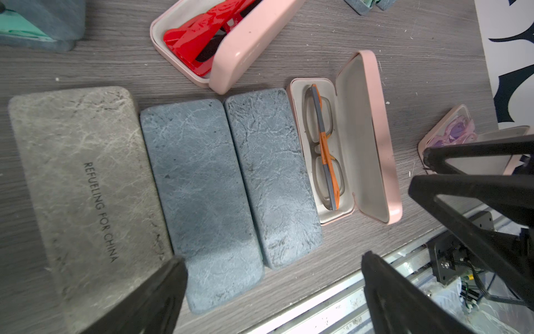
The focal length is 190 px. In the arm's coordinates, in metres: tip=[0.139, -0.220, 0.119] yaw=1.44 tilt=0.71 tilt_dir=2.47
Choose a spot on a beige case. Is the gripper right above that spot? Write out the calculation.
Beige case: pixel (83, 188)
Going straight down, the gripper lands at: (238, 235)
Error right in the picture ≈ -0.103 m
Error up in the picture ≈ 0.038 m
Picture right, in the arm's axes = (cos(yaw), sin(yaw)) = (cos(1.44), sin(1.44)) = (0.130, 0.991)
Picture up, in the arm's axes = (-sin(yaw), cos(yaw)) = (-0.991, 0.130)
Move = error right · picture right + error up · picture up = -0.103 · (0.130, 0.991) + 0.038 · (-0.991, 0.130) = (-0.051, -0.097) m
New position = tip + move = (0.139, -0.220) + (-0.051, -0.097) = (0.088, -0.317) m
Length of the move = √((-0.051)² + (-0.097)²) = 0.110 m
Lined up (within 0.02 m)? 0.110 ≥ 0.02, so no
